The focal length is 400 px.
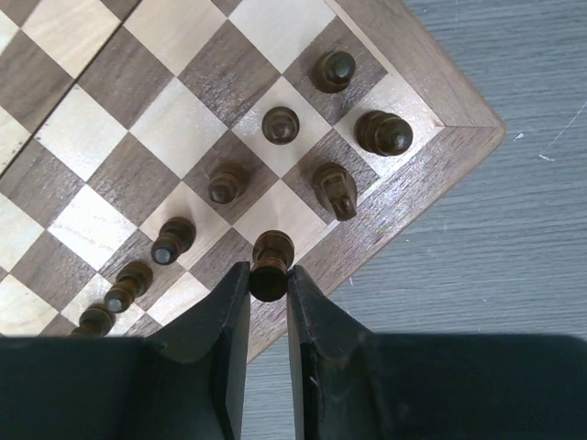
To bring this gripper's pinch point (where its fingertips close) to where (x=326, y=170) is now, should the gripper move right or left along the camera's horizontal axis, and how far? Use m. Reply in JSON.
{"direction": "right", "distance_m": 0.023}

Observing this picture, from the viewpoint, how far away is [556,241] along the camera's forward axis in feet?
0.683

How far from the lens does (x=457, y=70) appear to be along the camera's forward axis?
16.2cm

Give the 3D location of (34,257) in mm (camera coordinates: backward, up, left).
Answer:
(-178, -17, 121)

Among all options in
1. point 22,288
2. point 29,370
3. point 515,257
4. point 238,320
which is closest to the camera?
point 29,370

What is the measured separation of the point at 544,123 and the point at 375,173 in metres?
0.090

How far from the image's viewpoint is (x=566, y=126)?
0.633 feet

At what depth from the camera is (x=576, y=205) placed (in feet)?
0.668

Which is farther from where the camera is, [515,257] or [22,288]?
[515,257]

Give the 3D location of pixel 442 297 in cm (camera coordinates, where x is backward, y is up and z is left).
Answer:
(-21.6, -4.2, -8.0)

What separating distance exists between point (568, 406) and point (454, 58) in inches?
7.24

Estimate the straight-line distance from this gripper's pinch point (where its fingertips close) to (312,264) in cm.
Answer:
3.8

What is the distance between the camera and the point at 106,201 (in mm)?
172

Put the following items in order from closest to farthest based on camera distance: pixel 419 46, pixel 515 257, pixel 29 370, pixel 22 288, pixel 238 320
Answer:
pixel 29 370
pixel 238 320
pixel 419 46
pixel 22 288
pixel 515 257

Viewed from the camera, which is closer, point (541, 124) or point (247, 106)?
point (247, 106)

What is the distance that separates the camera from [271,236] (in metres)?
0.156

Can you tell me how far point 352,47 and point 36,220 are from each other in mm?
156

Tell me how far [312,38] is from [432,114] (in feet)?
0.189

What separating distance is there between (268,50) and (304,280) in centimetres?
9.3

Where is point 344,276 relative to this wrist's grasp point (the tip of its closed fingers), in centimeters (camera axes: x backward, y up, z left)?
(-3.6, -0.6, -3.3)

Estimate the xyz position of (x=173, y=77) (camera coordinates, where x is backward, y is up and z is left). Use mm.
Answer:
(-159, 58, 49)

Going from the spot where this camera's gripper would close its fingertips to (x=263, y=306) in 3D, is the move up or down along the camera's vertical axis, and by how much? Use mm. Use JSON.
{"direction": "down", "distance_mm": 21}

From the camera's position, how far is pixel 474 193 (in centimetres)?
20.1

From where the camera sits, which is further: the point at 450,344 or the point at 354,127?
the point at 354,127

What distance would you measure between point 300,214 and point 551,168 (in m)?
0.127

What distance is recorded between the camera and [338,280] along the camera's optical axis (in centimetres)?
18.6

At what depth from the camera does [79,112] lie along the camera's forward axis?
16.1 cm
